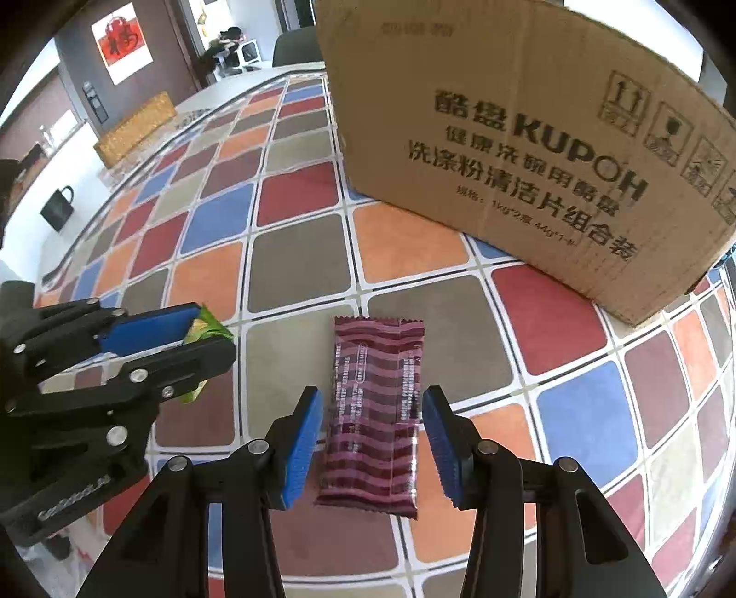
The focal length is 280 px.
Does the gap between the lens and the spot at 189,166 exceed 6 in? Yes
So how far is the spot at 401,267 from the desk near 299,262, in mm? Roughly 66 mm
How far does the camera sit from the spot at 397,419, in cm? Roughly 12.2 cm
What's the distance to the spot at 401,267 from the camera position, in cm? Roughly 16.7 cm
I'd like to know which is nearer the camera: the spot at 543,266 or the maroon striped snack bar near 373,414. The maroon striped snack bar near 373,414
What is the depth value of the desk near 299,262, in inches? Roughly 7.0 in
